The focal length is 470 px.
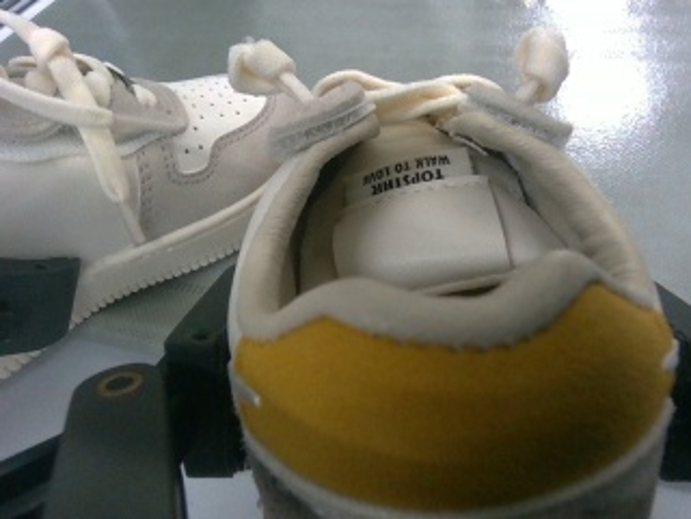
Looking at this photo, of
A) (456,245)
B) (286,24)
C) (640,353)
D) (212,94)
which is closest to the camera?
(640,353)

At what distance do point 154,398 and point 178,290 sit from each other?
0.095 m

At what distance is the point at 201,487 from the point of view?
117 millimetres

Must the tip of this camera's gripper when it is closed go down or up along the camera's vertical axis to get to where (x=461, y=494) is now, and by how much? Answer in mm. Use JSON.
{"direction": "down", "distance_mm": 20}

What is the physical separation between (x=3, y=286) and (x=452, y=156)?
0.108 metres

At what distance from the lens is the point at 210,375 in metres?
0.079

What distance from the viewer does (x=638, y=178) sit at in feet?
0.523

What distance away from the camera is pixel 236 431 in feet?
0.266

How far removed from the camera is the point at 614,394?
0.056 m

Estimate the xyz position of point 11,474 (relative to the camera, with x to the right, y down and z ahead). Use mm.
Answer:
(-47, 30, 70)

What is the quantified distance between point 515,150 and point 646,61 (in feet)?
0.529

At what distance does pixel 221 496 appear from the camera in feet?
0.375

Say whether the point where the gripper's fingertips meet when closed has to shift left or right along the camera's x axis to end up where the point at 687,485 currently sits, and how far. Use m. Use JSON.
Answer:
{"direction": "right", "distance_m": 0.056}

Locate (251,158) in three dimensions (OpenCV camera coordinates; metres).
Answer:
(-0.029, -0.031, 0.149)

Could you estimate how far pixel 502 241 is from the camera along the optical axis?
83mm

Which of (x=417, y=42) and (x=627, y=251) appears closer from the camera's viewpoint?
(x=627, y=251)

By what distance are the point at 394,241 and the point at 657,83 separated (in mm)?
174

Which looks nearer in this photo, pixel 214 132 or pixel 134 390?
pixel 134 390

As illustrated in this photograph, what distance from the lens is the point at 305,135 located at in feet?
0.293

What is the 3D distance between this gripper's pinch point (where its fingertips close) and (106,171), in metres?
0.083

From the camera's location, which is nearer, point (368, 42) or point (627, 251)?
point (627, 251)

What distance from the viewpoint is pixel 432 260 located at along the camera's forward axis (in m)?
0.083

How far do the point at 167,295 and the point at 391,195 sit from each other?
3.97 inches

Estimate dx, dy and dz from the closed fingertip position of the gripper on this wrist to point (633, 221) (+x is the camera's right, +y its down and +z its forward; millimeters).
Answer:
(78, -19, 38)

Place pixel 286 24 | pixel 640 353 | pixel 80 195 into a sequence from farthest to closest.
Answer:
1. pixel 286 24
2. pixel 80 195
3. pixel 640 353

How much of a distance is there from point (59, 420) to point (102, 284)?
43mm

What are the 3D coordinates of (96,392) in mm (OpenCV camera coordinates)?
(-37, 20, 73)
